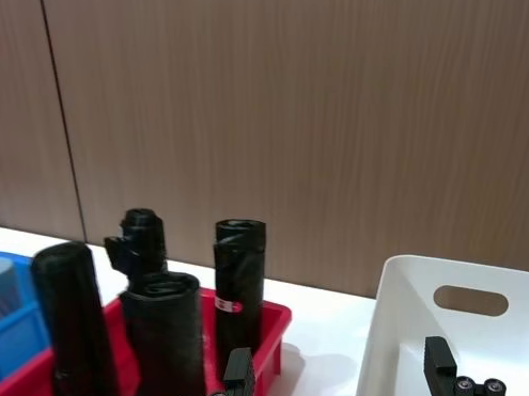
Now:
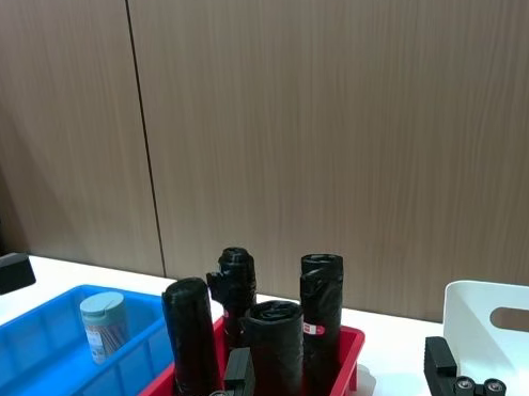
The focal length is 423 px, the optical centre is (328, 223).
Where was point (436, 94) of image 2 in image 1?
[387, 43]
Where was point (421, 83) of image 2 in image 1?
[371, 30]
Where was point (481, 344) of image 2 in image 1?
[422, 324]
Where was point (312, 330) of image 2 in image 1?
[228, 307]
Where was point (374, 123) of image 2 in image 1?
[318, 74]
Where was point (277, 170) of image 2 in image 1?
[208, 124]
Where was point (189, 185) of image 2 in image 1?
[110, 138]
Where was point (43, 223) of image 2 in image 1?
out of view
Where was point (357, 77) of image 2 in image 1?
[299, 18]
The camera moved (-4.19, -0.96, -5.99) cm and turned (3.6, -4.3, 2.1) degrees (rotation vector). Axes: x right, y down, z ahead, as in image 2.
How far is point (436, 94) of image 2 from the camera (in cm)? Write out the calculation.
In image 1: (387, 43)
Lens distortion: small
Without the rotation = (387, 43) rotated by (-3.6, 4.3, -2.1) degrees = (412, 69)
Disparity in y = 69 - 94 = -25 px
Pixels from centre = 69 - 223 = -154 px
Depth = (focal length * move down - pixels from centre * move ahead) / disparity = (423 * (-0.96) - (-154) * (-5.99)) / (-25) = (-406.08 - 922.46) / (-25) = -1328.54 / (-25) = 53.1 cm
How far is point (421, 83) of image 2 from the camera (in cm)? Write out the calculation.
In image 1: (371, 30)
Lens distortion: small
Without the rotation = (371, 30) rotated by (-3.6, 4.3, -2.1) degrees = (395, 58)
Disparity in x = 395 - 421 = -26 px
Pixels from centre = 395 - 328 = 67 px
Depth = (focal length * move right - pixels from centre * move ahead) / disparity = (423 * (-4.19) - 67 * (-5.99)) / (-26) = (-1772.37 - (-401.33)) / (-26) = -1371.04 / (-26) = 52.7 cm
